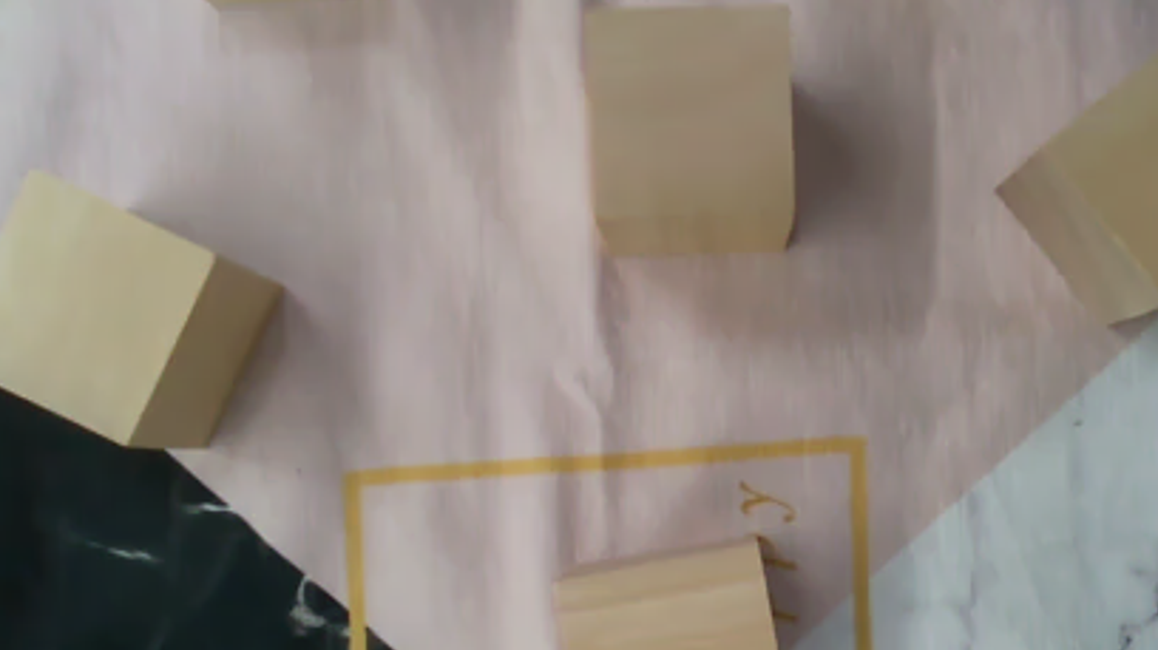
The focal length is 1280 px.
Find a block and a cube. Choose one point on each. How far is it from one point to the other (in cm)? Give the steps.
Block: pixel (112, 322), depth ≈ 36.4 cm
Cube: pixel (691, 109), depth ≈ 36.5 cm
Gap in the image plane ≈ 17.4 cm
Depth gap = 36.5 - 36.4 = 0.1 cm
Straight-line distance = √(gap in the image plane² + depth gap²) = √(17.4² + 0.1²) = 17.4 cm
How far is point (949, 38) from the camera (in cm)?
42.5
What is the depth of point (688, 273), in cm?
42.4
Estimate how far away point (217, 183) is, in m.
0.42
